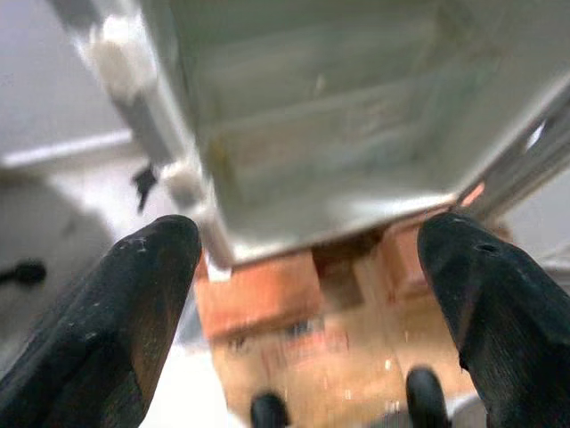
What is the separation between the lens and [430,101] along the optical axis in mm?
482

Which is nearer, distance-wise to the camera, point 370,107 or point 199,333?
point 370,107

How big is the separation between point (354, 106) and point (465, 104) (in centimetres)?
19.3

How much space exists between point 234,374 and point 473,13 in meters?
0.71

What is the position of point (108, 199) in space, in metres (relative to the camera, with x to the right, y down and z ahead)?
(-0.433, -0.036, 0.867)

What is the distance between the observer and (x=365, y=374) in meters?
0.71

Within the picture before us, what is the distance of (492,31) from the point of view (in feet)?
1.41

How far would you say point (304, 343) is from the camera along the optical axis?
0.73m

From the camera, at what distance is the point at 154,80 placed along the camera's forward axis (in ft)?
0.73

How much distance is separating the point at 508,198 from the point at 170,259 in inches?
21.63

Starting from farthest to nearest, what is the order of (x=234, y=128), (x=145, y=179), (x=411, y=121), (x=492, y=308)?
(x=145, y=179) > (x=411, y=121) > (x=234, y=128) > (x=492, y=308)

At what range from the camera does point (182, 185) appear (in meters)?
0.31

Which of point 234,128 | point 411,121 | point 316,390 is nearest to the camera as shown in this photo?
point 234,128

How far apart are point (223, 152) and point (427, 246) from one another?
0.37m

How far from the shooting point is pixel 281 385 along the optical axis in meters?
0.70

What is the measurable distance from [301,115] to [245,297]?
0.32 metres

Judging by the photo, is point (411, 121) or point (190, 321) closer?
point (411, 121)

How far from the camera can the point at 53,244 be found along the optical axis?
0.83 metres

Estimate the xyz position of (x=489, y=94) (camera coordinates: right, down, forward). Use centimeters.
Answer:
(26.4, -15.8, 47.2)

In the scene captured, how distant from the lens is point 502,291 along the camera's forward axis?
0.219 feet

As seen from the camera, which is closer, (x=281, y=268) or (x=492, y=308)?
(x=492, y=308)

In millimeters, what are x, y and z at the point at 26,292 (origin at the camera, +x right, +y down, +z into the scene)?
(-587, 176, 805)

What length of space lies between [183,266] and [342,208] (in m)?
0.52
